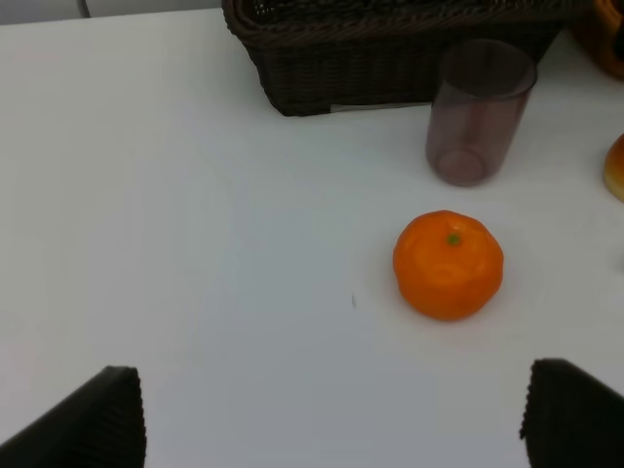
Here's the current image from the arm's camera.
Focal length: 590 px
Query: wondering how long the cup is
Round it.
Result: 0.12 m
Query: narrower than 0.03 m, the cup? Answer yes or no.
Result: no
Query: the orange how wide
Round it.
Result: 0.07 m
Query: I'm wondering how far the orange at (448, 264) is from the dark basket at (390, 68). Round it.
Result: 0.20 m
